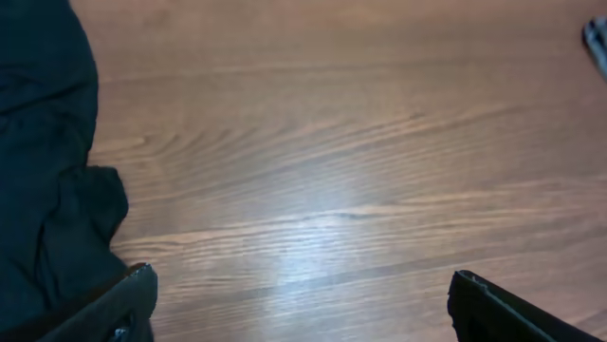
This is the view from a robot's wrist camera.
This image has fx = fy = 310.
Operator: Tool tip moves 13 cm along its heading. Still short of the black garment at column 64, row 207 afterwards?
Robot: Yes.
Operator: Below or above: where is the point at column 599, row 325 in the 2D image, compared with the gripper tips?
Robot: Below.
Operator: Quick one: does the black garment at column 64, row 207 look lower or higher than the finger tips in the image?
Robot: Higher.
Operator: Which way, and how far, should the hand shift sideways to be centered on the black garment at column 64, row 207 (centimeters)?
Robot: left 23.4
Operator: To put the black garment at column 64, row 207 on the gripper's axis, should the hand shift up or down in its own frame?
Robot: down
